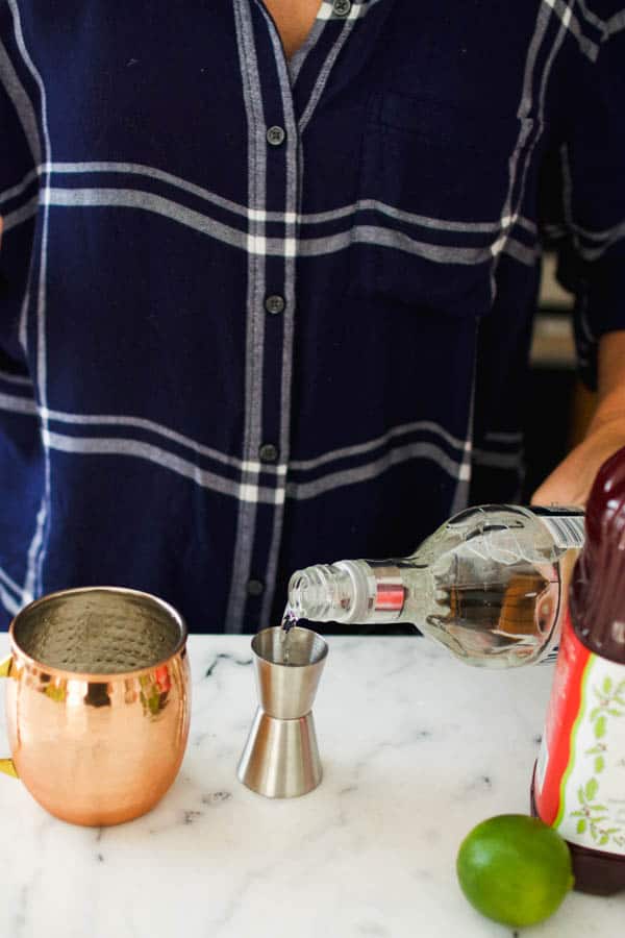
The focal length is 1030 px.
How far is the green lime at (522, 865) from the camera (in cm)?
59.4
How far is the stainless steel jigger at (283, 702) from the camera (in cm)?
70.9
